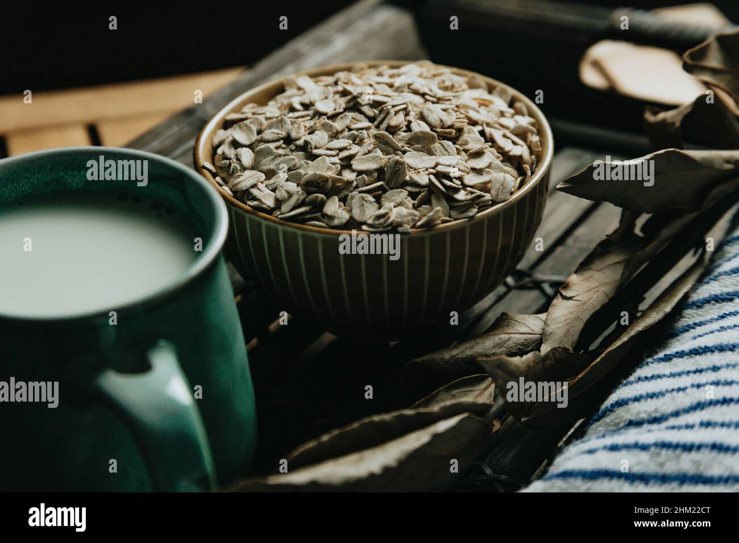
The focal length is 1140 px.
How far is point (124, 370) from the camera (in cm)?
33.1
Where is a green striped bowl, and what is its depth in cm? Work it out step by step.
Pixel: (374, 277)
Opposite edges: (227, 247), (522, 253)
Size in pixels = sqrt((522 - 227)**2 + (253 - 247)**2) = 295 px
Physical size ~ 10.8 cm
Distance from the camera = focal length * physical size / size in pixels = 1140 * 10.8 / 295 = 41.7 cm
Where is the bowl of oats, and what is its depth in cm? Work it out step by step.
Pixel: (380, 191)
Opposite edges: (214, 188), (546, 186)
Size in pixels = sqrt((546 - 214)**2 + (188 - 186)**2) = 332 px
Physical size ~ 12.3 cm
Distance from the camera = focal length * physical size / size in pixels = 1140 * 12.3 / 332 = 42.2 cm
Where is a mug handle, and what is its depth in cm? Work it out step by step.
Pixel: (162, 421)
Opposite edges: (139, 374), (196, 489)
Size in pixels = sqrt((196 - 139)**2 + (489 - 374)**2) = 128 px
Physical size ~ 3.7 cm
Distance from the camera = focal length * physical size / size in pixels = 1140 * 3.7 / 128 = 33.0 cm
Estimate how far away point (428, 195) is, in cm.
41.3
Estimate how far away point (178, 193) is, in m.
0.377
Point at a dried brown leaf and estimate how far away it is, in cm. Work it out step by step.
Pixel: (391, 462)
Opposite edges: (231, 488), (488, 442)
Size in pixels = sqrt((488 - 231)**2 + (488 - 442)**2) = 261 px
Physical size ~ 8.4 cm
Distance from the camera = focal length * physical size / size in pixels = 1140 * 8.4 / 261 = 36.7 cm
